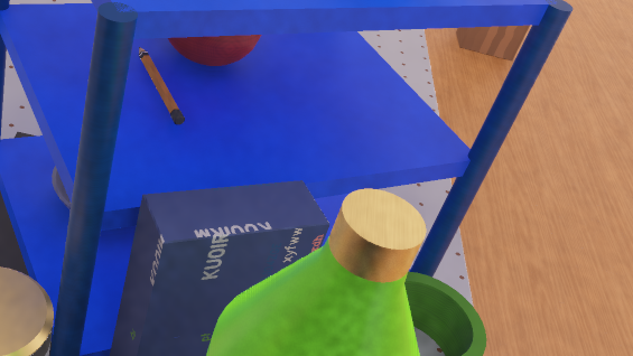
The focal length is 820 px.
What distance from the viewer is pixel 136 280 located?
0.477 metres

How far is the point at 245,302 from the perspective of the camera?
319 millimetres

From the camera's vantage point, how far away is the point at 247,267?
475mm

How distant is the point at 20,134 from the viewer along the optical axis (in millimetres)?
732

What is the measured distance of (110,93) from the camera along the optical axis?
406 mm

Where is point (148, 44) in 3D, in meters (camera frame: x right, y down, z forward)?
(-0.131, -0.104, 0.627)

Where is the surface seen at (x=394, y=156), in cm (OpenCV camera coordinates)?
(5.7, -1.6, 60.3)

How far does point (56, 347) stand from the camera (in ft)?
1.731

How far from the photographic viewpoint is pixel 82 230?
1.516 feet

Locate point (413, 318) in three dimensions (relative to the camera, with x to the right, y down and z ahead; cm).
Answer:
(8.0, 11.5, 68.5)

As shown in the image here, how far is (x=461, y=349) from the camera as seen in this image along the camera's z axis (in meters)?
0.650

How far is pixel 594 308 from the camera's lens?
6.887 ft
